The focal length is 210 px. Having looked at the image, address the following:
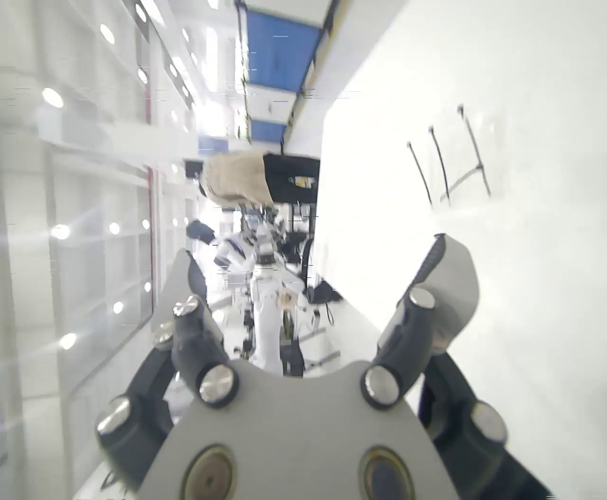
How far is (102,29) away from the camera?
309.5cm

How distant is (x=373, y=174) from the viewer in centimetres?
46.4

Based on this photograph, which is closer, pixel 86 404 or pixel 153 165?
pixel 86 404

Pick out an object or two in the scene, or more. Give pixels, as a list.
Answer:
- zip ties (444,167)

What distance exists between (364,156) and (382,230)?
0.194 metres

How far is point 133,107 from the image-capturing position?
383.8 cm

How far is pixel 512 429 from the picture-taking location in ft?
0.632

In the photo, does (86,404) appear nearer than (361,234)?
No

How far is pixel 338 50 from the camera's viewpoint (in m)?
2.125

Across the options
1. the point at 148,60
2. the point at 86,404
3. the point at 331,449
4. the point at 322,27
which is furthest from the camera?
the point at 148,60

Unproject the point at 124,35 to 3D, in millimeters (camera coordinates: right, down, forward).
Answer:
(-3140, -3285, 3445)

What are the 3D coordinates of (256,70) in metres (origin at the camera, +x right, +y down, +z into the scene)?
(-0.768, -2.126, 2.725)

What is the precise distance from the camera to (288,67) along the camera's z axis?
2.649 m

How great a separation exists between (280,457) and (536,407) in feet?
0.821

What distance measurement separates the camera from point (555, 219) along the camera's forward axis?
17.4 centimetres

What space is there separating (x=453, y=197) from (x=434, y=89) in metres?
0.165

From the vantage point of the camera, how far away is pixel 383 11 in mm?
1435

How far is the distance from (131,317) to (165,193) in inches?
106.50
